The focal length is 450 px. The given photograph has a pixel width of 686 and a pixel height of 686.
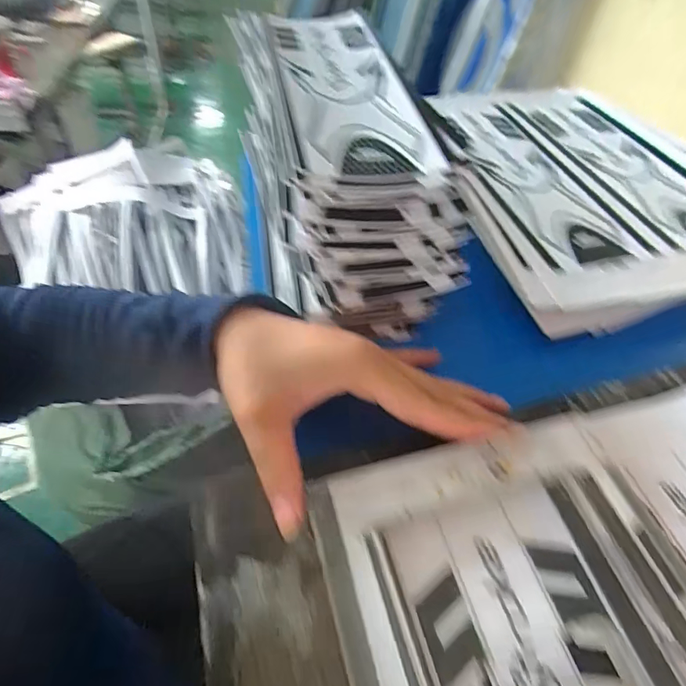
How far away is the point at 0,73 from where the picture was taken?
126.7 centimetres

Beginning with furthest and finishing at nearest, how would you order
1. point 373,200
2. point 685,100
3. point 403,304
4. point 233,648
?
point 685,100 → point 403,304 → point 373,200 → point 233,648

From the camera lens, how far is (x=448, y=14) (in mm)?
1594

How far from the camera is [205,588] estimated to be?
0.202 metres

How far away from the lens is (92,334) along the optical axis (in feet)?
1.044

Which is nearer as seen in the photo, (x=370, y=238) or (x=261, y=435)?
(x=261, y=435)

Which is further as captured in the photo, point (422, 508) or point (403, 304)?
point (403, 304)

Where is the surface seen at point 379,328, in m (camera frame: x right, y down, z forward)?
(0.025, -0.011, 0.315)

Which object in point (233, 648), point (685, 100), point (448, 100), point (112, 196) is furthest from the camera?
point (685, 100)

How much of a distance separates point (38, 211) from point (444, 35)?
5.267ft

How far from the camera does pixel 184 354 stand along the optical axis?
0.965ft

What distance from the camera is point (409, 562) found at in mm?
202

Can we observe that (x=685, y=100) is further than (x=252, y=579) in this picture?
Yes

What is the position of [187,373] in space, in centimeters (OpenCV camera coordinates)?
(-10.4, 2.0, 30.4)

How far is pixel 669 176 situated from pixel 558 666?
0.446 meters

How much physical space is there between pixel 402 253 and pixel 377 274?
0.072 feet

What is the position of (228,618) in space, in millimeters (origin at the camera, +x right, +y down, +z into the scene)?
(-48, 115, 195)

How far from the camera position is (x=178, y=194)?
0.755 m

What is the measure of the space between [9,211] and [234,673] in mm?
817

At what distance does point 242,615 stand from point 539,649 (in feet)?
0.410

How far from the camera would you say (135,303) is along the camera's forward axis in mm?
298

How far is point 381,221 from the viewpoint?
258mm

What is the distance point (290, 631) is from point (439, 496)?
0.086 meters
